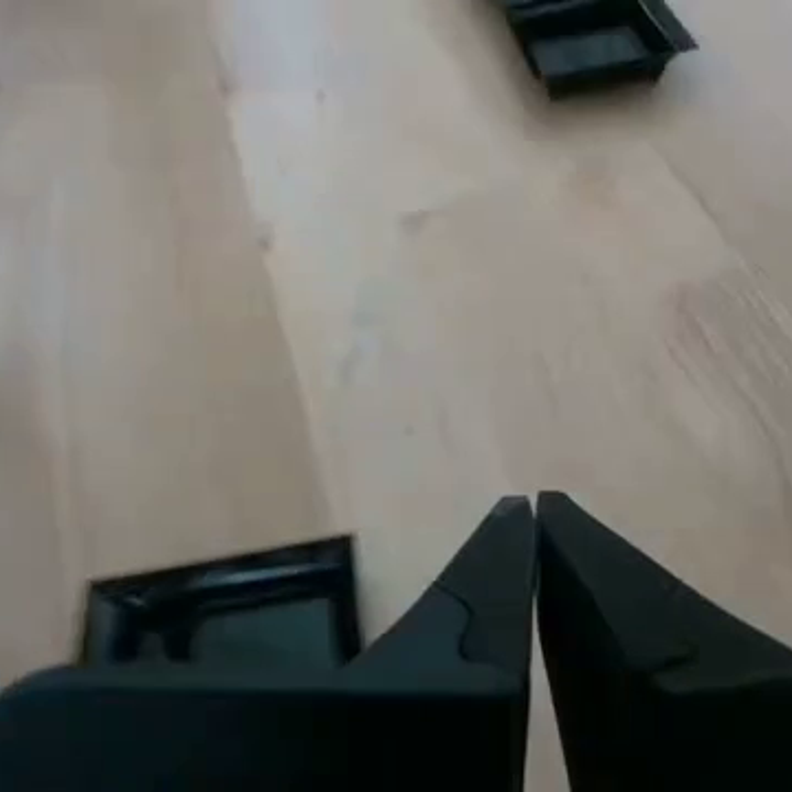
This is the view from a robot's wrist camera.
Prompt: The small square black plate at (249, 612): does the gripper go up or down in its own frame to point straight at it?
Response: Down.

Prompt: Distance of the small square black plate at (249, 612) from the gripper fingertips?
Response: 88 mm.

